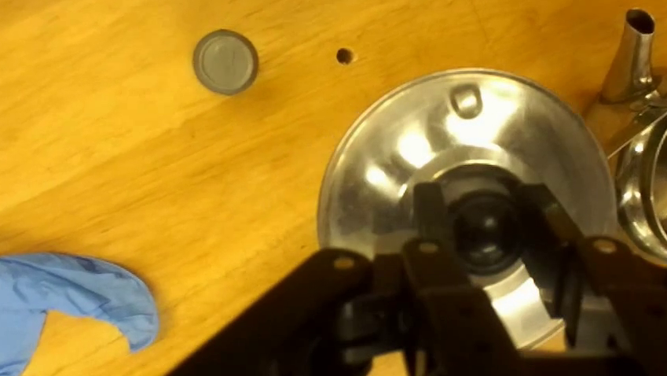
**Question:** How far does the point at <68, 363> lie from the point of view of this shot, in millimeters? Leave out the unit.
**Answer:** 327

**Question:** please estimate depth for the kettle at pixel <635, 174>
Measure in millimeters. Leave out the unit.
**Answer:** 282

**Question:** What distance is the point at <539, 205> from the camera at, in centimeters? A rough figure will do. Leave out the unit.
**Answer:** 15

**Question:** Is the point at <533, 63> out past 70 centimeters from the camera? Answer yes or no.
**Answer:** no

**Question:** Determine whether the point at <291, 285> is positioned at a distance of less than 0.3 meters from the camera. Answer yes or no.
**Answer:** yes

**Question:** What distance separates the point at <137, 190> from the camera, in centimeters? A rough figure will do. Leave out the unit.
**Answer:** 31

